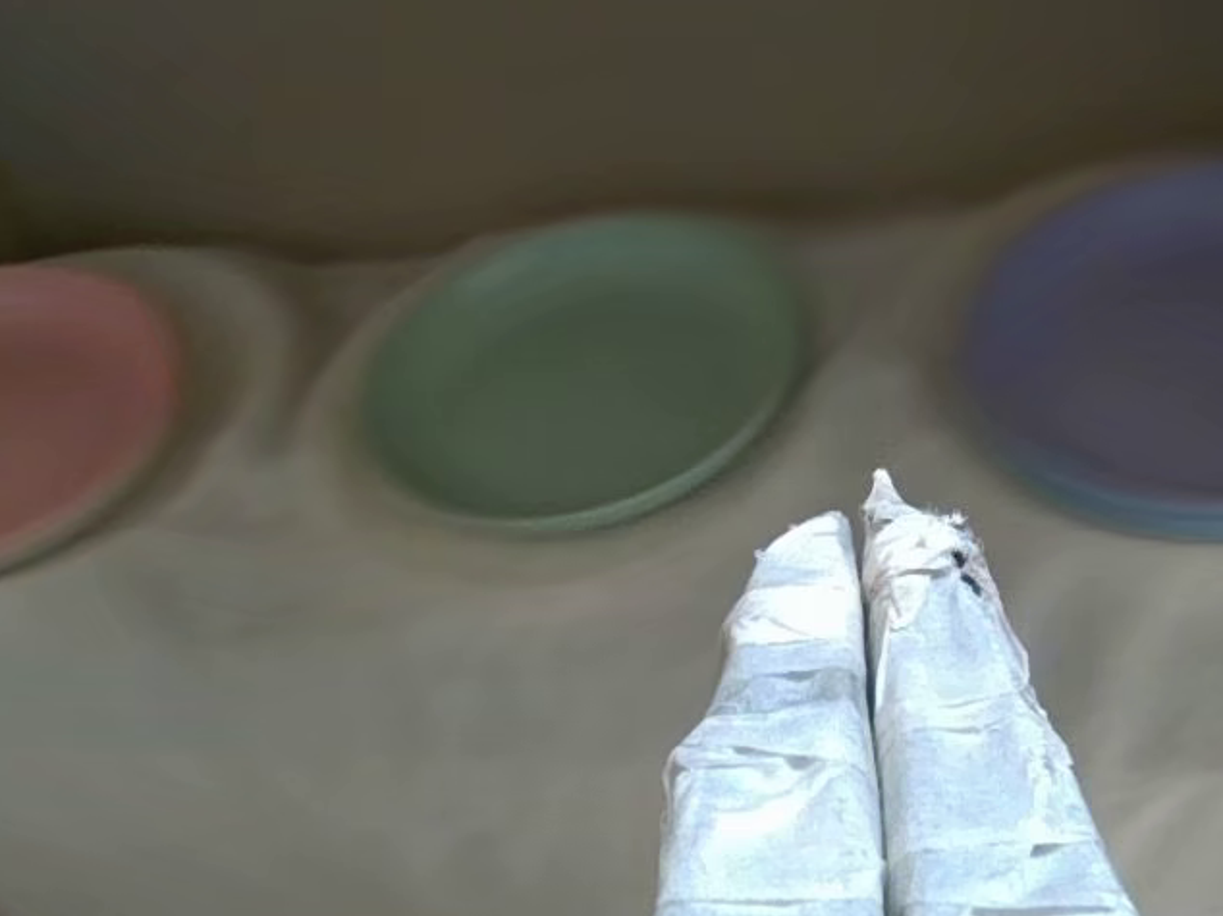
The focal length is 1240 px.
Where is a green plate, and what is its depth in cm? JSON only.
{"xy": [585, 373], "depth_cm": 54.8}
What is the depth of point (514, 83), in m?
0.628
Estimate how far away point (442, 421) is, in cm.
54.1
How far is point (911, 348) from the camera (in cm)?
50.7
